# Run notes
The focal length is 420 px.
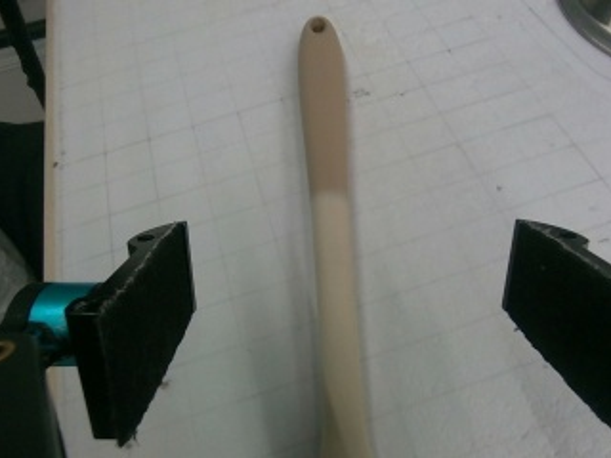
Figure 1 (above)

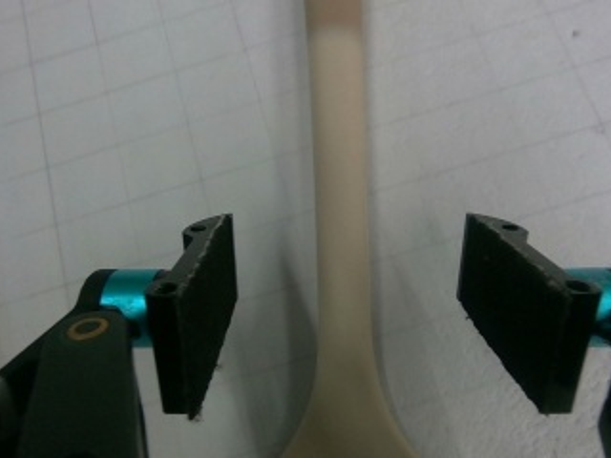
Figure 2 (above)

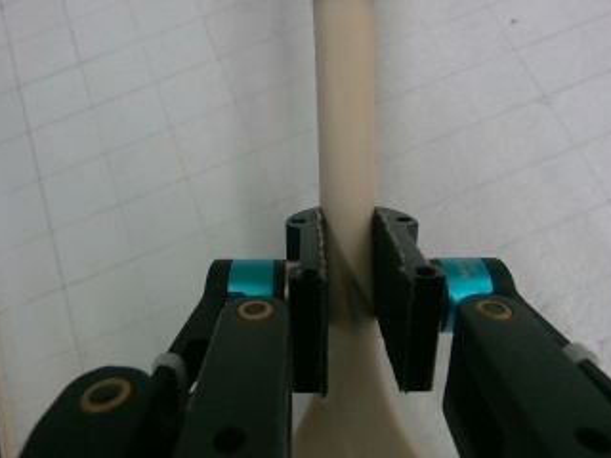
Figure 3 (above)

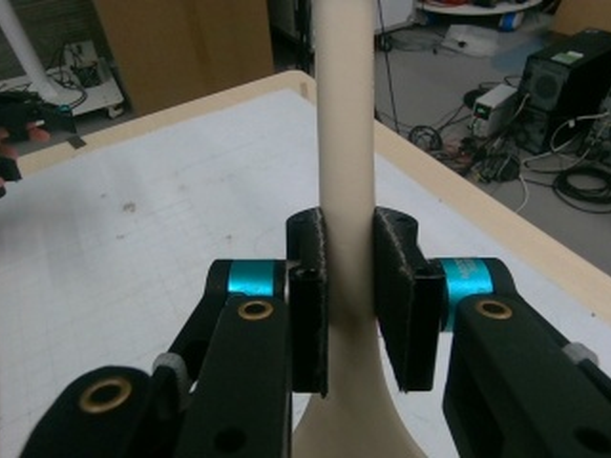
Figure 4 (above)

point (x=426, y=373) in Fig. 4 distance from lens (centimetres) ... 8.1
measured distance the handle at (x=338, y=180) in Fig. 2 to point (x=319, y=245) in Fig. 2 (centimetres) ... 1.9
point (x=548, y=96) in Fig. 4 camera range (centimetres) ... 147.0
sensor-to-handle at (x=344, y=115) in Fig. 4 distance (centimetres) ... 9.9
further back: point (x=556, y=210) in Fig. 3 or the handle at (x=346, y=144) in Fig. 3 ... point (x=556, y=210) in Fig. 3
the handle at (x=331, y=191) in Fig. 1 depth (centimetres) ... 18.5
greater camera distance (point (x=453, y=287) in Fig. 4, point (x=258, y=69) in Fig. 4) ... point (x=258, y=69) in Fig. 4
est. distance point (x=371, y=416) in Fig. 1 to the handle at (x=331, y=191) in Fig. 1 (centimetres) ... 9.3
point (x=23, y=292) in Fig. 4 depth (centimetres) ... 45.5
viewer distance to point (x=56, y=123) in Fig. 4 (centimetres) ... 44.0
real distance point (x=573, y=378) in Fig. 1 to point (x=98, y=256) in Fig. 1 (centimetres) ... 18.2
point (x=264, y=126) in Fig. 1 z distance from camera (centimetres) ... 21.2
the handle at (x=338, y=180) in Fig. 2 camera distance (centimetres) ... 12.0
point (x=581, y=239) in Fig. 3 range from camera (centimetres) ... 12.2
